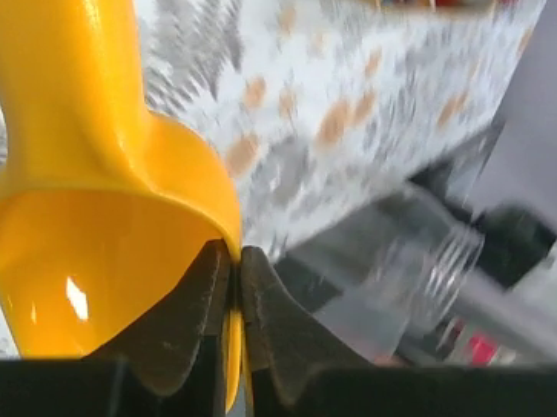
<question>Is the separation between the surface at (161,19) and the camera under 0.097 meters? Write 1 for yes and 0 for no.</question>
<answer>0</answer>
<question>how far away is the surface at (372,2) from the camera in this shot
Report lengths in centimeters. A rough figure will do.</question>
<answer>I'd say 27 centimeters.</answer>
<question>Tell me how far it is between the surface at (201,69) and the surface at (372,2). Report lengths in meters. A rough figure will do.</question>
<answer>About 0.08 meters apart.</answer>
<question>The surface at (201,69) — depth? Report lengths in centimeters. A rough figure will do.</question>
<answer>Its depth is about 28 centimeters.</answer>
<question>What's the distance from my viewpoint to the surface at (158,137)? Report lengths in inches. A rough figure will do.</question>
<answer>5 inches or so.</answer>
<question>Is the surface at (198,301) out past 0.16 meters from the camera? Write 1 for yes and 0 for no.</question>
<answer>0</answer>
